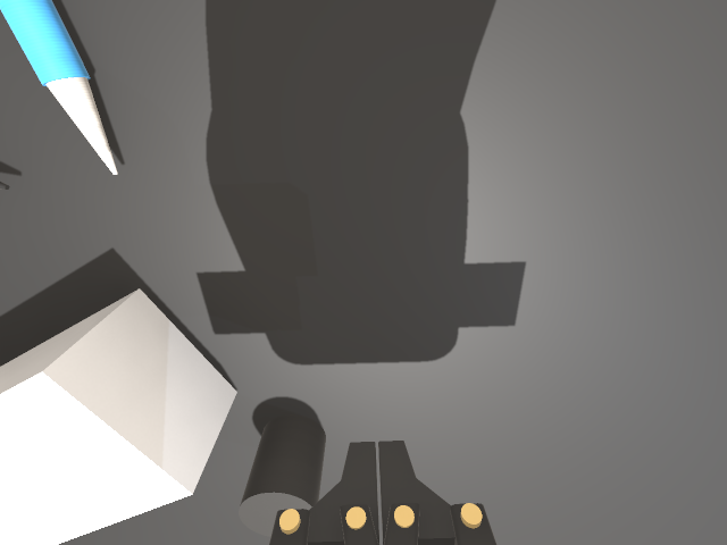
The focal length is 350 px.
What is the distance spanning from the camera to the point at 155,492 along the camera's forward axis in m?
0.105

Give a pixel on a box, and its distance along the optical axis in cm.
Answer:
(105, 424), 9.3 cm

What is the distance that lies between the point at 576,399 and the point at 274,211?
139 millimetres

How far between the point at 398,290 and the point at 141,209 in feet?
0.282

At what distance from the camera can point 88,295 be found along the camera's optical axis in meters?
0.125

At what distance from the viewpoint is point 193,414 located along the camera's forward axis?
119 mm

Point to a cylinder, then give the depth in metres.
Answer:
(283, 471), 0.127 metres

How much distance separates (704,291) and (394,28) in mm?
132

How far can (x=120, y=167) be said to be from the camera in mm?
105

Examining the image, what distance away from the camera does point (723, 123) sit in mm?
98

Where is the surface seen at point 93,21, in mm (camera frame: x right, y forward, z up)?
(-67, 89, 63)

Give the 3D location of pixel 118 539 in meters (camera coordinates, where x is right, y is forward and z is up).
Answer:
(-0.134, 0.195, -0.147)

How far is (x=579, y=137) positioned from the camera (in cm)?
10.0

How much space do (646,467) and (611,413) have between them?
4.3cm

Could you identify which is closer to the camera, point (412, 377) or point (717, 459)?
point (412, 377)

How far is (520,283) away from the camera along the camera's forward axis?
0.121 meters

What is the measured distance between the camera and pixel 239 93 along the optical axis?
0.096 meters

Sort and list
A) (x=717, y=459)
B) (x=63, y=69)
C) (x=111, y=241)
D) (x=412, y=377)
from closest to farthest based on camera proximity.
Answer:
(x=63, y=69) < (x=111, y=241) < (x=412, y=377) < (x=717, y=459)

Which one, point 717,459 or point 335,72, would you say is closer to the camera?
point 335,72
